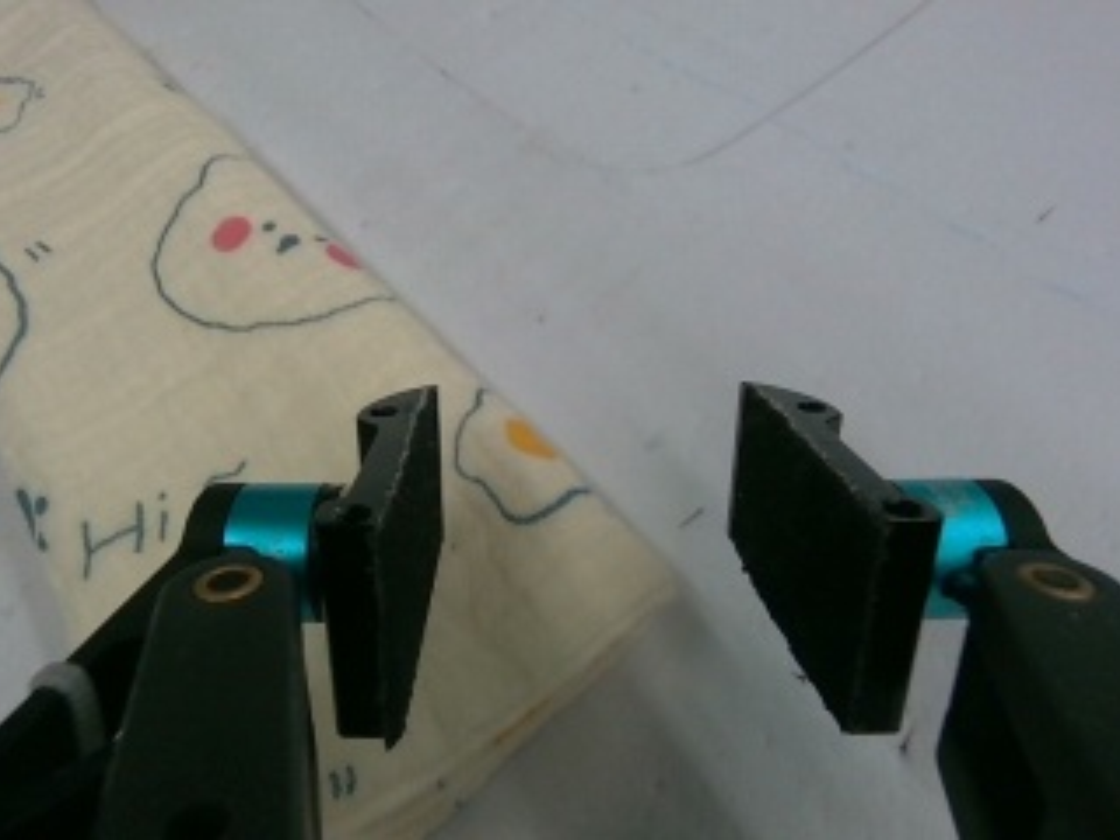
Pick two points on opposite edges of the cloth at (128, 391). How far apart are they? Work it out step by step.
Actual size: about 7.2 cm
Opposite edges: (18, 505), (304, 212)
Size in pixels = sqrt((304 - 18)^2 + (505 - 212)^2) = 409 px
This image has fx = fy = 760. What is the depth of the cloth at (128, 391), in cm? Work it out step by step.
Distance = focal length * actual size / size in pixels = 760 * 7.2 / 409 = 13.4 cm
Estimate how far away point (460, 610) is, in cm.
10.8
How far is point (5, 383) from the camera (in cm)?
14.0
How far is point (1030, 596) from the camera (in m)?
0.06
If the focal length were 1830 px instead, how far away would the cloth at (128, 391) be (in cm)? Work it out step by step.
Distance = focal length * actual size / size in pixels = 1830 * 7.2 / 409 = 32.2 cm
